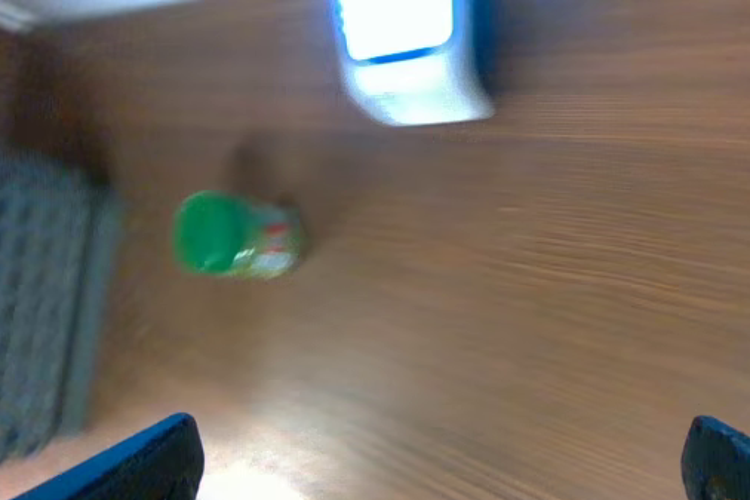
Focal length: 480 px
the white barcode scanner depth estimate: 329 mm.
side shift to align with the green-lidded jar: Left by 161 mm.
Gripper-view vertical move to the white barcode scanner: Up.
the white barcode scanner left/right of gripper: Left.
